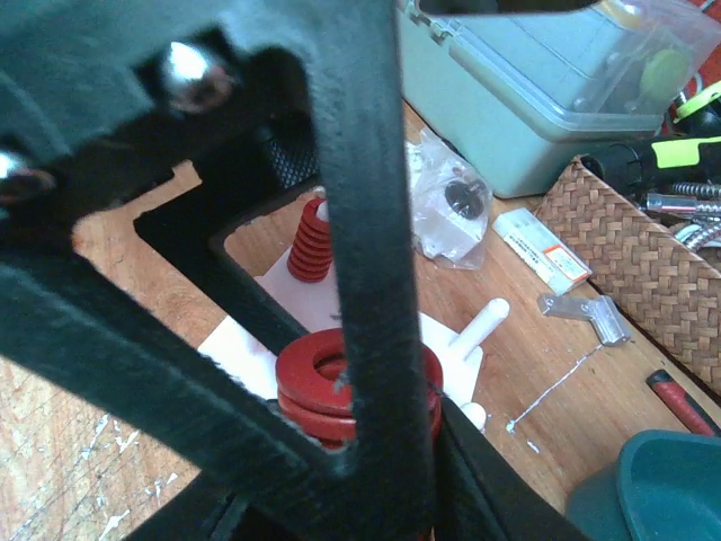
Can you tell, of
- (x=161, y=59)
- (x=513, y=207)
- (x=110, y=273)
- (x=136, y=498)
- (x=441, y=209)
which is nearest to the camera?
(x=161, y=59)

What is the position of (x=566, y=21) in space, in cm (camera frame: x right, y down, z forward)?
(18.7, -22.0, 38.7)

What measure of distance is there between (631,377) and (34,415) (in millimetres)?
427

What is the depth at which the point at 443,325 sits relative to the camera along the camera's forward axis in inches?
12.50

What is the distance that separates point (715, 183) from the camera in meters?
0.429

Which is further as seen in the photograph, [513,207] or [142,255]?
[513,207]

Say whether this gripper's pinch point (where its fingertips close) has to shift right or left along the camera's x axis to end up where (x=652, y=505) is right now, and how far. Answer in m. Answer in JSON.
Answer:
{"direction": "right", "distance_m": 0.197}

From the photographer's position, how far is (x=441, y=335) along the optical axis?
1.020 ft

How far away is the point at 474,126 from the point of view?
1.578ft

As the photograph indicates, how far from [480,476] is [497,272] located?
1.202ft

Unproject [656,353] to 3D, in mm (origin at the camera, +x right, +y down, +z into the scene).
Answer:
(281, 80, 407)

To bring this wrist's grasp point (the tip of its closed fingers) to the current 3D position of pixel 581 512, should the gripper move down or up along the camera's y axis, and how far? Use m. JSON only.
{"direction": "down", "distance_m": 0.106}

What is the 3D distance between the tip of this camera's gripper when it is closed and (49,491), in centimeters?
18.1

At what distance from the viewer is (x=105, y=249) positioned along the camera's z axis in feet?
0.930

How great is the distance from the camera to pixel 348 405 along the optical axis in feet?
0.242

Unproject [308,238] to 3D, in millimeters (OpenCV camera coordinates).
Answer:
(-31, -19, 280)

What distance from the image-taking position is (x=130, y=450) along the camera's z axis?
214 millimetres

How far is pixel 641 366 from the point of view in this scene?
1.270 feet

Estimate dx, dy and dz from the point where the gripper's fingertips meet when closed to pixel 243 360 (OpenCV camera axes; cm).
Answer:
(-6.5, 1.9, 15.3)

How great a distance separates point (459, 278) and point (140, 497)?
0.279m

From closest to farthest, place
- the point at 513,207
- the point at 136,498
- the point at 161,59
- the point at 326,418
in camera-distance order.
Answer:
1. the point at 161,59
2. the point at 326,418
3. the point at 136,498
4. the point at 513,207

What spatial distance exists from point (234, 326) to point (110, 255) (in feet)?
0.325

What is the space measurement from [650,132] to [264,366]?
0.495m

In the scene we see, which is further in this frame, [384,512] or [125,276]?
[125,276]

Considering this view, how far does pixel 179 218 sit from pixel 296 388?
63 millimetres

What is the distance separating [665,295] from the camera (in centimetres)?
38.6

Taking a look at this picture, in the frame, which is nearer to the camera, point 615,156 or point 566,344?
point 566,344
